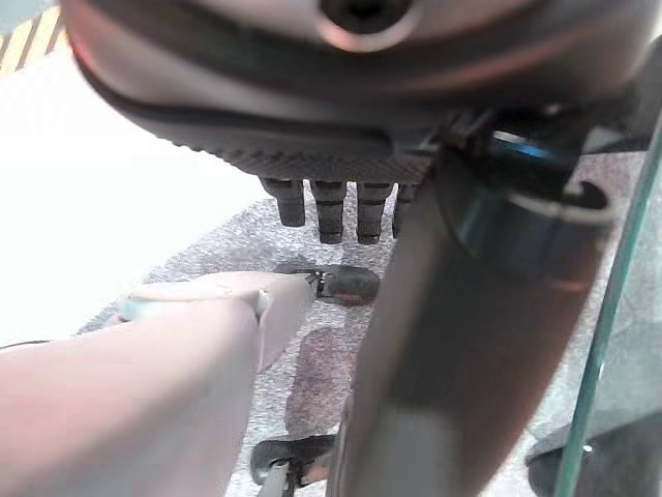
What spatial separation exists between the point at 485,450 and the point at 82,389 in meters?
0.146

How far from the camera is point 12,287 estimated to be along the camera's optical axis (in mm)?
550

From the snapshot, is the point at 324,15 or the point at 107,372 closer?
the point at 324,15

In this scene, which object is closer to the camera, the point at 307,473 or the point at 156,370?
the point at 156,370

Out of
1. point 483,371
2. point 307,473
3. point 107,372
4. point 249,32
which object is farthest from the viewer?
point 307,473

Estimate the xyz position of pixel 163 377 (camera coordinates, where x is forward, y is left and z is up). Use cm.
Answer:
(14.5, 8.4, -5.5)

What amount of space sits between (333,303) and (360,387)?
48.5cm

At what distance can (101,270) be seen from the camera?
560 mm

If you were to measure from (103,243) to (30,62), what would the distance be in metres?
0.369

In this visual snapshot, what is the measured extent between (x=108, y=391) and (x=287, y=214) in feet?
0.409

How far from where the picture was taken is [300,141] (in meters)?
0.064

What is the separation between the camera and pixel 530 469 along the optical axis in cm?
56.4

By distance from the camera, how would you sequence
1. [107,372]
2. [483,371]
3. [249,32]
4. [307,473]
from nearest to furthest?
[249,32] → [483,371] → [107,372] → [307,473]

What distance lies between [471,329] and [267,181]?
122 mm

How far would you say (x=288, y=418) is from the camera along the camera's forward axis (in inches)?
22.42

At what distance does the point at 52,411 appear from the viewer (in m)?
0.108

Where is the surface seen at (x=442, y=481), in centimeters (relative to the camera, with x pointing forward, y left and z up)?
(8.1, -2.5, -5.8)

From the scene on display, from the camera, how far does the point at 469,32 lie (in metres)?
0.044

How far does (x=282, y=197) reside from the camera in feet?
0.578

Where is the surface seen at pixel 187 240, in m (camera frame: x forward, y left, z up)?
(0.568, 0.288, 0.034)

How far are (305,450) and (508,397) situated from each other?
0.548 m

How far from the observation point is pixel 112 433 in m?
0.110

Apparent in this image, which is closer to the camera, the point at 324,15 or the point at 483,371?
the point at 324,15
